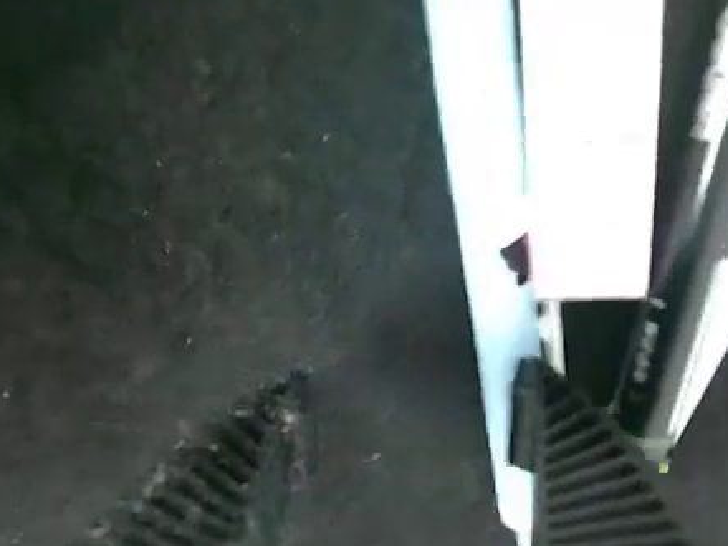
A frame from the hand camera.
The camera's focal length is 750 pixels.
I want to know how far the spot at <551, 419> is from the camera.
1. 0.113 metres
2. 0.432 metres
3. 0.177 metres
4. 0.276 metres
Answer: 1
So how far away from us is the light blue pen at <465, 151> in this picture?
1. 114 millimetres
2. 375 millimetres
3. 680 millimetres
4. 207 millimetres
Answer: 1
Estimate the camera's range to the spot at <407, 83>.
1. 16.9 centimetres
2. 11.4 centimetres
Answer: 2
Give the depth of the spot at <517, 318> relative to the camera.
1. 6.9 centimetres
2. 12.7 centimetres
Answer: 2
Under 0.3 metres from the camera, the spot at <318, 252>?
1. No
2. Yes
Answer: 2
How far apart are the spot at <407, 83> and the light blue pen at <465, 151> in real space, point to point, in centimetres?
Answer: 1.3 centimetres.
